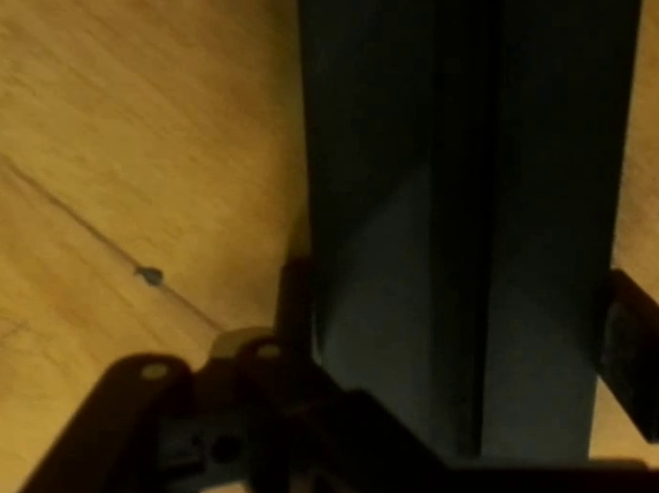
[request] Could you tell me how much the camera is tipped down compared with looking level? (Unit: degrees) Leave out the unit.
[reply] 65
